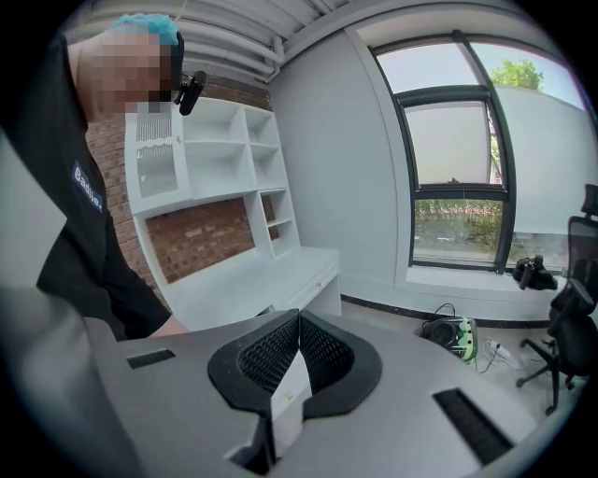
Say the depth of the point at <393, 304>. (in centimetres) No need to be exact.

108 cm.

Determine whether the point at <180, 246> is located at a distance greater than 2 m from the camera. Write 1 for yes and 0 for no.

0

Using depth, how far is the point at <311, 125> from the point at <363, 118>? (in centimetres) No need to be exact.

45 cm.

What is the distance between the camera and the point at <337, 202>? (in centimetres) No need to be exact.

115 cm.

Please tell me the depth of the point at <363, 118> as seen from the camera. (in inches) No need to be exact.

31 in.

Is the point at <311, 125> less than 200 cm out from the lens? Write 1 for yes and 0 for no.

1

